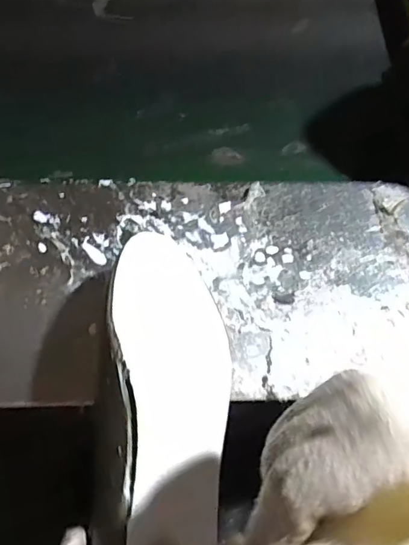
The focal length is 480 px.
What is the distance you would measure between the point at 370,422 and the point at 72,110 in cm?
50.7

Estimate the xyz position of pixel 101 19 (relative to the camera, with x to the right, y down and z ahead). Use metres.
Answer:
(-0.135, -0.334, 0.616)

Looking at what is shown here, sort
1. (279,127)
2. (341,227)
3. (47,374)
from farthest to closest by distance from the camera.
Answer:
(279,127) → (341,227) → (47,374)

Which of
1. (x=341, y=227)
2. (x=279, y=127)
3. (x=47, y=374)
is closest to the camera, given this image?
(x=47, y=374)

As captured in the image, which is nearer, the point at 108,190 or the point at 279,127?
the point at 108,190

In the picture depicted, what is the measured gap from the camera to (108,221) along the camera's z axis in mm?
453

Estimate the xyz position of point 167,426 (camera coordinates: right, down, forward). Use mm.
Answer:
(-22, 94, 298)

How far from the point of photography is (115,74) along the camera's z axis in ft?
1.85

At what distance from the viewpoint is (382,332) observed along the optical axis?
0.40 meters

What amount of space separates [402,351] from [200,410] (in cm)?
18.5

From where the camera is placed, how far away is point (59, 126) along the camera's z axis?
56.2 centimetres

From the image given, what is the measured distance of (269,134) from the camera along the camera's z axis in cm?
54.2

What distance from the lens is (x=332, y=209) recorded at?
0.47m

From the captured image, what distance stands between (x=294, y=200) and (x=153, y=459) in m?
0.29

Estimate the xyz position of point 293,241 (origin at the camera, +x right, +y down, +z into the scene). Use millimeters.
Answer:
(84, -30, 448)

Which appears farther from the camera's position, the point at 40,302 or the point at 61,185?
the point at 61,185

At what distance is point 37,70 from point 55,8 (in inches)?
4.90

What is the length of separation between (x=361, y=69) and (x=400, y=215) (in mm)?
227

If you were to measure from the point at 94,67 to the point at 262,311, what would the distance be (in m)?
0.37

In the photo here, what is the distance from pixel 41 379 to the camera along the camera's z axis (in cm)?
37.6

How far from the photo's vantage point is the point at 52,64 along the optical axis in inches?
22.73

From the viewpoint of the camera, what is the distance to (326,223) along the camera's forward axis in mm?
460

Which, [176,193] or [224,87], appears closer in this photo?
[176,193]
